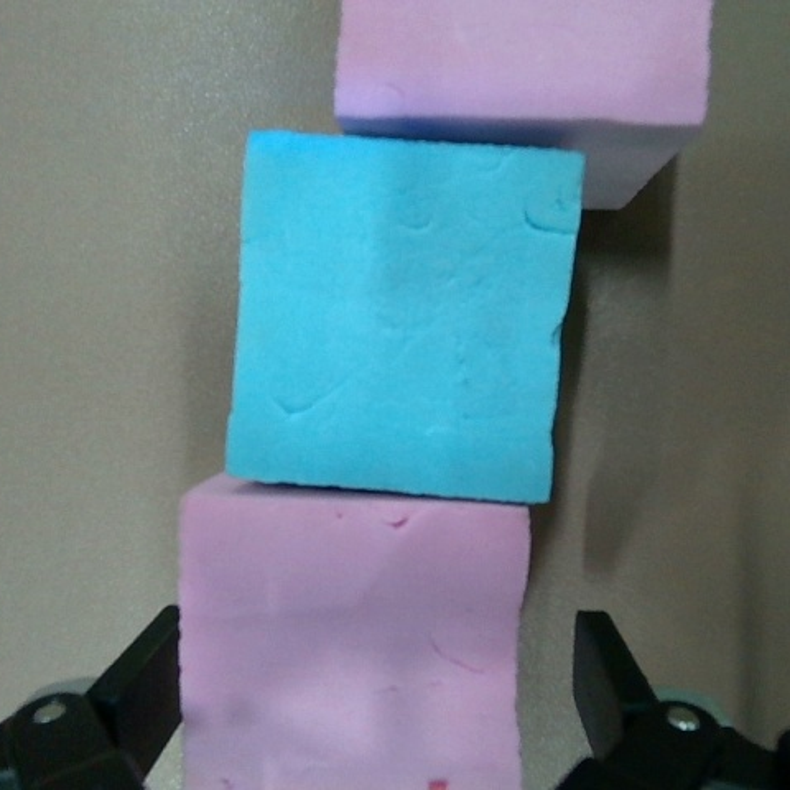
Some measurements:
Q: To center the pink cube near column 353, row 642 on the gripper's axis, what sideways and vertical motion is required? [m] Answer in a sentence.
A: Aiming the tool tip at the pink cube near column 353, row 642 without moving forward requires 0.003 m left and 0.023 m up.
